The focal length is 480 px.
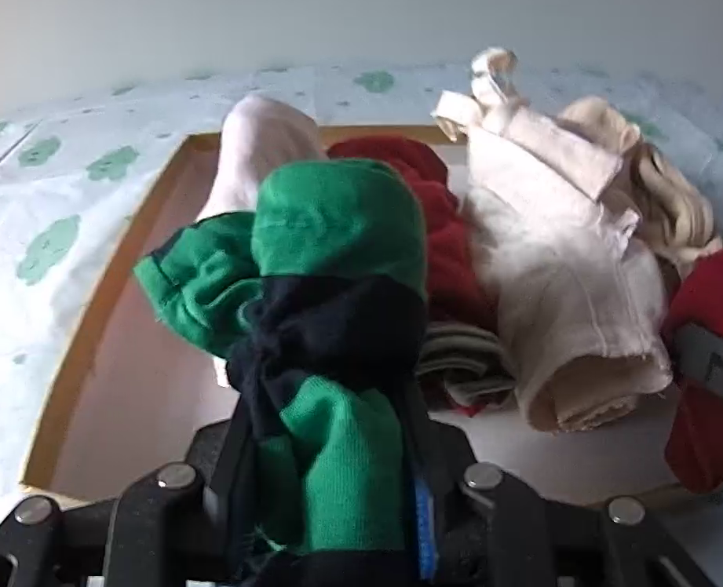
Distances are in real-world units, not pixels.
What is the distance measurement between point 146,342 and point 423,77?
0.409 metres

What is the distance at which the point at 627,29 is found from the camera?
0.485 metres

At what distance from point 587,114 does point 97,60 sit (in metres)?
0.531

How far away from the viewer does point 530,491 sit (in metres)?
0.075

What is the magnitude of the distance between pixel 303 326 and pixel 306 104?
0.370 meters

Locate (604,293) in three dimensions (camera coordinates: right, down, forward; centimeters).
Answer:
(8.6, 0.1, 15.5)

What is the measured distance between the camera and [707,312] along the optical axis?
5.31 inches

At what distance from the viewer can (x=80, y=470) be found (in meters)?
0.153

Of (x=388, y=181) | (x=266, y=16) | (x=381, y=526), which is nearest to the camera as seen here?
(x=381, y=526)

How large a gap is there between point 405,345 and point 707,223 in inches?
7.08

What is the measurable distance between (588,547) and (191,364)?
0.173 metres

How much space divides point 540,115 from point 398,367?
0.508 ft

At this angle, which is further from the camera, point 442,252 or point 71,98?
point 71,98

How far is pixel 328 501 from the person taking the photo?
83 millimetres

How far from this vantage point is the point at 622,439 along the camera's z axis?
170 millimetres

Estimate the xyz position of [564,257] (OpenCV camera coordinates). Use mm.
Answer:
(76, -13, 168)

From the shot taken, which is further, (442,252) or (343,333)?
(442,252)

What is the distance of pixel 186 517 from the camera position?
70mm

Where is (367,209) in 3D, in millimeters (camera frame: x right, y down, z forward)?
(1, -18, 101)

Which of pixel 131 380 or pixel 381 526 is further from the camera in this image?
pixel 131 380

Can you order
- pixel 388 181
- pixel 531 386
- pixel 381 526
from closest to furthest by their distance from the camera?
1. pixel 381 526
2. pixel 388 181
3. pixel 531 386

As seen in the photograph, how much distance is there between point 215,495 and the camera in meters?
0.072

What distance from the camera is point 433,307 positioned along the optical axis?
0.166m
